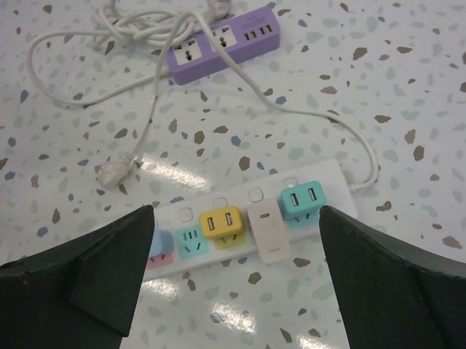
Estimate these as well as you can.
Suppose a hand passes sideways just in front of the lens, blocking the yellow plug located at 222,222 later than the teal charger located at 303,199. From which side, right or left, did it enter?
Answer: Right
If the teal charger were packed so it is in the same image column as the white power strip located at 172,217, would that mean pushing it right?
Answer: No
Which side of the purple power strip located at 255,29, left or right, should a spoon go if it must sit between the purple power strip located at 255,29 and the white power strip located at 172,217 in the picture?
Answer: Left
